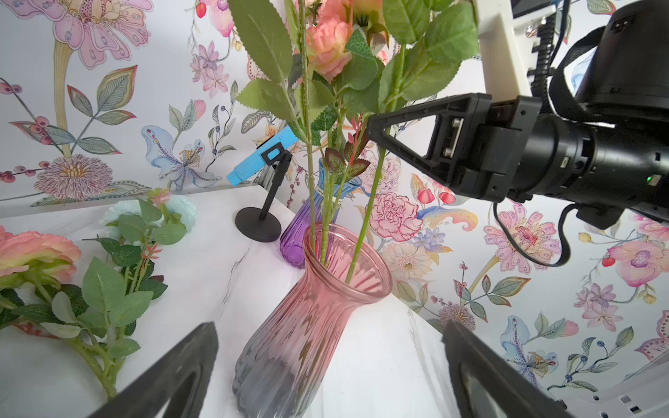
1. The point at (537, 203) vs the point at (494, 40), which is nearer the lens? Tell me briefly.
That would be the point at (494, 40).
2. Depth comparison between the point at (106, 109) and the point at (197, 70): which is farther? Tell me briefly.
The more distant is the point at (197, 70).
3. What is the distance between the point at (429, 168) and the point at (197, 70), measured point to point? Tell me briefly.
It's about 48.0 cm.
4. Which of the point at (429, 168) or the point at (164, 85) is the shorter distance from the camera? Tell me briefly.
The point at (429, 168).
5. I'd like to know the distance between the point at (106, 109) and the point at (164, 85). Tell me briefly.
Roughly 9.6 cm.
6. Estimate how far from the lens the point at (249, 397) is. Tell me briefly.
The depth is 26.2 cm.
